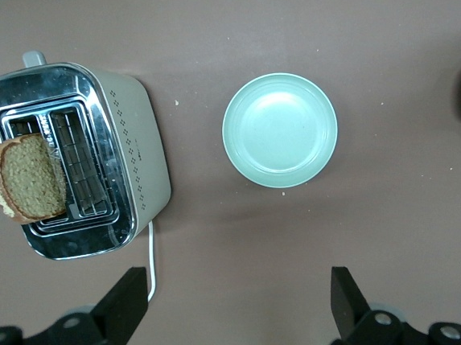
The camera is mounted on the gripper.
From this photo, how wide is the mint-green plate @ 279,128? (in mm)
Answer:
Somewhere near 197mm.
How far off is the toaster @ 92,113 from whoever took this picture? (in mm)
Answer:
It's roughly 375mm from the lens.
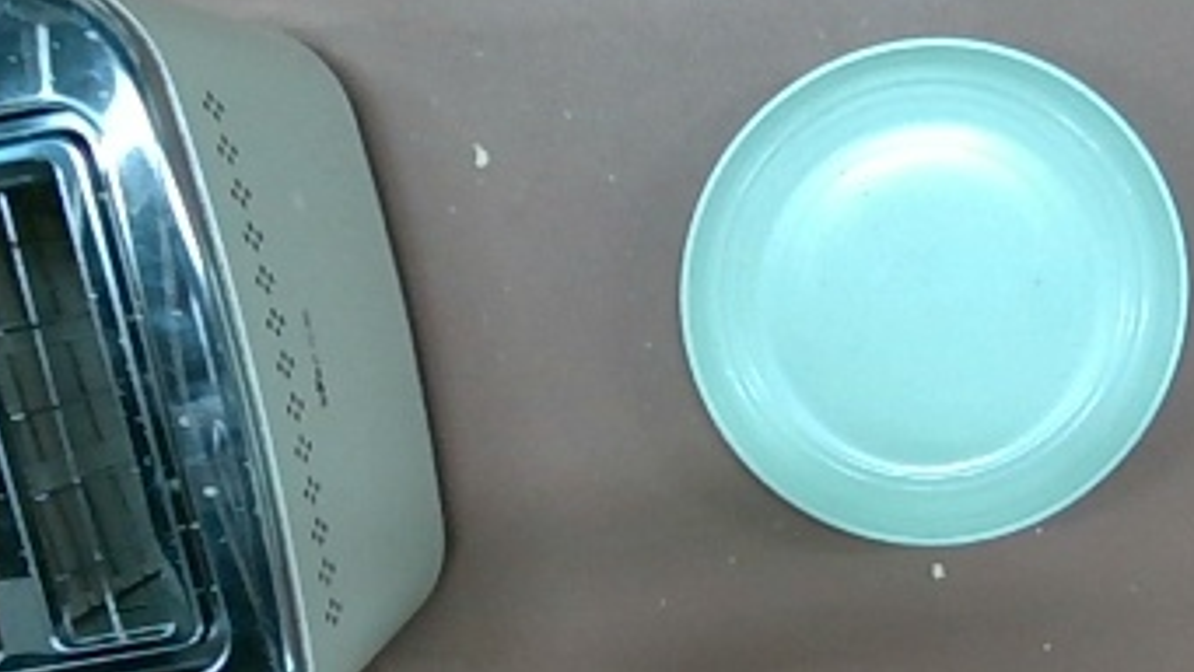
How far off is the toaster @ 110,187 from whoever took this picture? (in mm)
Answer:
It's roughly 366mm from the lens.
